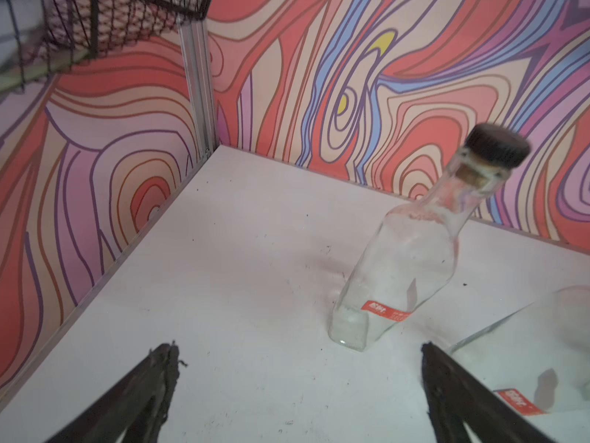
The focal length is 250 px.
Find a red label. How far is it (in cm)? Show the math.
Pixel: (372, 306)
Edges: (364, 304), (406, 318)
Span in the image = sqrt((406 - 364)^2 + (318 - 304)^2) = 44 px
Physical span ≈ 4.0 cm
Distance = focal length * physical span / span in the image = 250 * 4.0 / 44 = 22.7 cm
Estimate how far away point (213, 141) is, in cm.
55.1
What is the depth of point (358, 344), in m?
0.304
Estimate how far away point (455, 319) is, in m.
0.362
